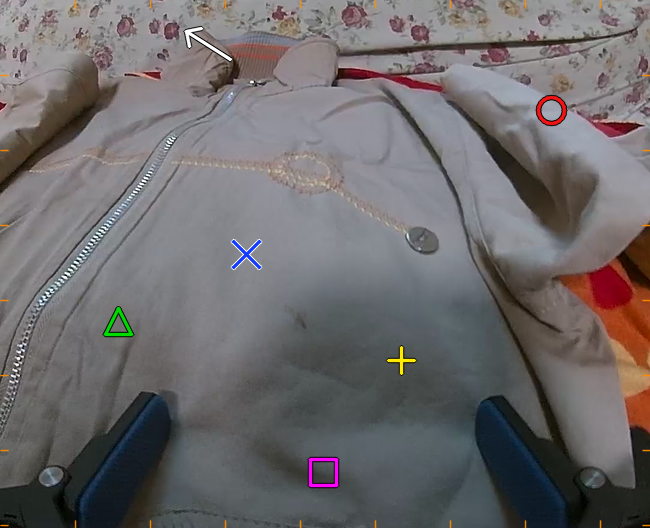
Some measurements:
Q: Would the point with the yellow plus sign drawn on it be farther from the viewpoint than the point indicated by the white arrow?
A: no
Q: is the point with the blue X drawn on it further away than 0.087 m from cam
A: yes
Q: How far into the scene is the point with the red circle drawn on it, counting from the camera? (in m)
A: about 0.130 m
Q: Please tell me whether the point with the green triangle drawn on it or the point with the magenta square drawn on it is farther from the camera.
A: the point with the green triangle drawn on it
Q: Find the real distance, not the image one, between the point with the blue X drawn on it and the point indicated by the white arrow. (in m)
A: about 0.337 m
